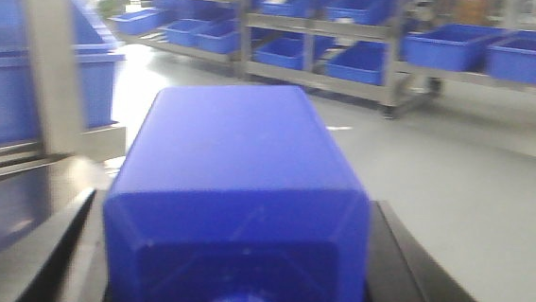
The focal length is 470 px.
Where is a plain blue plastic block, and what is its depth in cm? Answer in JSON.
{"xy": [236, 209], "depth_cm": 7.7}
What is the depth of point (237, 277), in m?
0.076
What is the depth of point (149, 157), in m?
0.090
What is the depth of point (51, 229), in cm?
9.5
